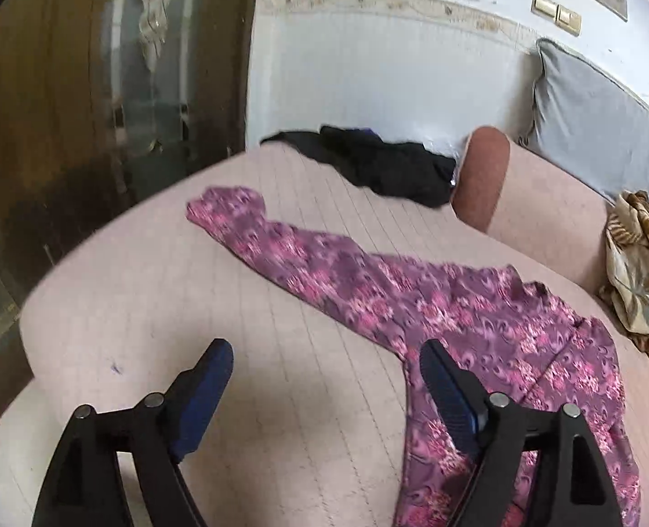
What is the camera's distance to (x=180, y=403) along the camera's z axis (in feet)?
0.217

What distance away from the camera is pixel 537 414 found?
5.5cm

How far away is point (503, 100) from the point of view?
593mm

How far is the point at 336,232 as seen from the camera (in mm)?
446

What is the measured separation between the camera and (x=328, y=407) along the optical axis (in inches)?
9.14

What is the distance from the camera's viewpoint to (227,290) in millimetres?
325

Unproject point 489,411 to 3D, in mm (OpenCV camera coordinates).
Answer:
(48, 43, 62)

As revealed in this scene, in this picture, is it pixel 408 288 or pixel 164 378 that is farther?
pixel 408 288

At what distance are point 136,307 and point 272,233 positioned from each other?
222 millimetres

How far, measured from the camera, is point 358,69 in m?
0.754

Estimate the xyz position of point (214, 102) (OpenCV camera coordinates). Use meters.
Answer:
(-0.388, -0.566, 0.805)

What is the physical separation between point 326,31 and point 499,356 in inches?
40.75

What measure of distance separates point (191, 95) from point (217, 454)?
955 millimetres

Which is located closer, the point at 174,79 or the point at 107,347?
the point at 107,347

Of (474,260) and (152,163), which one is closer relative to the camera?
(474,260)

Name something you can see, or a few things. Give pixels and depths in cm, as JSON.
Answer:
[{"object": "pink bed", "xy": [147, 301], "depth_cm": 29.3}, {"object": "black garment", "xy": [374, 165], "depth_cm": 55.8}]

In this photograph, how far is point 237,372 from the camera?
0.811ft

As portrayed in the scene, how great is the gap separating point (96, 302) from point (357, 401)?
0.348 m
